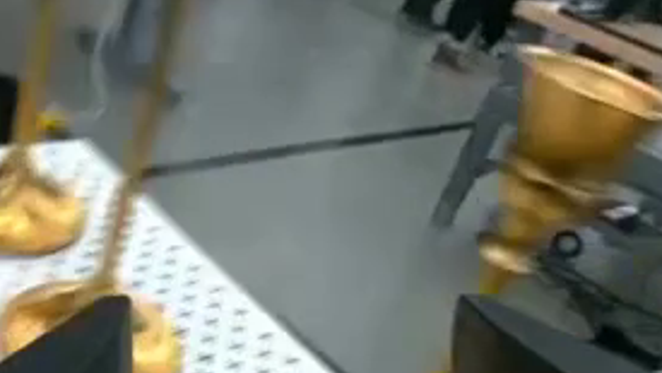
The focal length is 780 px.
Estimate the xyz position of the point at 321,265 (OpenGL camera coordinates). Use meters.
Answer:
(-0.038, -0.245, -2.410)

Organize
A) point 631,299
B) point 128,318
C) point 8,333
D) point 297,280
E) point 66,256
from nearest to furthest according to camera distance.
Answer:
point 128,318 → point 8,333 → point 66,256 → point 297,280 → point 631,299

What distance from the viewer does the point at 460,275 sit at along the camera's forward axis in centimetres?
265.4

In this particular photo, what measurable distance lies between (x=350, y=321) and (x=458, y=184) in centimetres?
91.8

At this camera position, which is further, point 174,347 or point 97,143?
point 97,143

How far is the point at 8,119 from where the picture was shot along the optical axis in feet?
2.269

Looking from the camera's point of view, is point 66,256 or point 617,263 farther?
point 617,263

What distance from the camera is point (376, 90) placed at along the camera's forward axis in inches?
159.11

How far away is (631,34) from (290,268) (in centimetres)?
125.7

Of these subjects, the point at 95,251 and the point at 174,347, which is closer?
the point at 174,347

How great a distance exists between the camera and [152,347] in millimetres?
273

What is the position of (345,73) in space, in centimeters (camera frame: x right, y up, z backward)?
(6.0, 59.5, -414.7)

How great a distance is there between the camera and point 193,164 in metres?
2.698

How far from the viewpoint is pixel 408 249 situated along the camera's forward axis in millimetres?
2701

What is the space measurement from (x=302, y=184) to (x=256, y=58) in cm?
122.7

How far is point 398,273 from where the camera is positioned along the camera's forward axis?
2529 mm

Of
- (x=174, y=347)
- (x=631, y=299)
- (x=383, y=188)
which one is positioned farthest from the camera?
(x=383, y=188)

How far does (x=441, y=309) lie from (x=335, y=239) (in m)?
0.407

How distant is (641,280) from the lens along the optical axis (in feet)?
9.676

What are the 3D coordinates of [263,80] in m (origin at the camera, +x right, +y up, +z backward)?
(-0.327, 0.497, -3.640)

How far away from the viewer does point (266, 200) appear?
265.6cm

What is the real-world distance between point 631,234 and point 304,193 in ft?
3.797

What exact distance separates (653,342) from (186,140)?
167.7 centimetres
